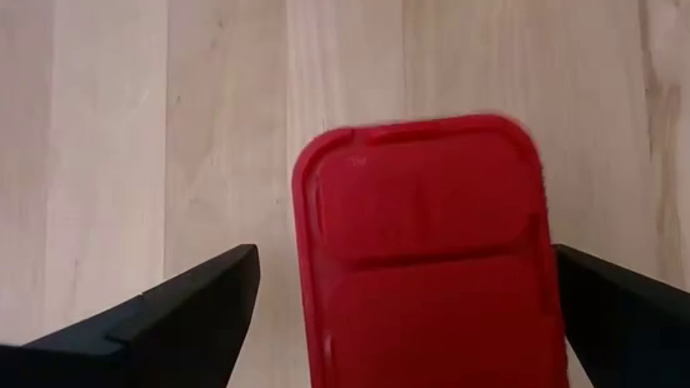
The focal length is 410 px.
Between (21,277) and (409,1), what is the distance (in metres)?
0.185

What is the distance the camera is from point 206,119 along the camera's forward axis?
6.34 inches

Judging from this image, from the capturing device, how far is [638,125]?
0.495ft

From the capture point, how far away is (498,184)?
72 mm

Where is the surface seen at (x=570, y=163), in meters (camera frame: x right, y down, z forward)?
(0.087, -0.012, 0.151)

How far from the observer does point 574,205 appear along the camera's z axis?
0.150 metres

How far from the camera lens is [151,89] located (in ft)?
0.536

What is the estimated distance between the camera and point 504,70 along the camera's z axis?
156mm

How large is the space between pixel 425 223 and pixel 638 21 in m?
0.151

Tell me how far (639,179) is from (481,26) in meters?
0.085

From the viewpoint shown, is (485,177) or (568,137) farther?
(568,137)

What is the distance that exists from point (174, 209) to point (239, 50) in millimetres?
67

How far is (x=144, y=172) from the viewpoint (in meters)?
0.161

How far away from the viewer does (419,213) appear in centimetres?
7.2

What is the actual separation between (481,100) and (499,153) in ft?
0.299

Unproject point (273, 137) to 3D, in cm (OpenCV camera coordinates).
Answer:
(-2.8, -2.2, 15.9)

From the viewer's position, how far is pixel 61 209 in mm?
161

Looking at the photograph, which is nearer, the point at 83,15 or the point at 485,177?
the point at 485,177

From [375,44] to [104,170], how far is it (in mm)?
117

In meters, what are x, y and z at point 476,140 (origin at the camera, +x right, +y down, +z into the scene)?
(0.024, -0.010, 0.073)

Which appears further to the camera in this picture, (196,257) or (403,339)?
(196,257)
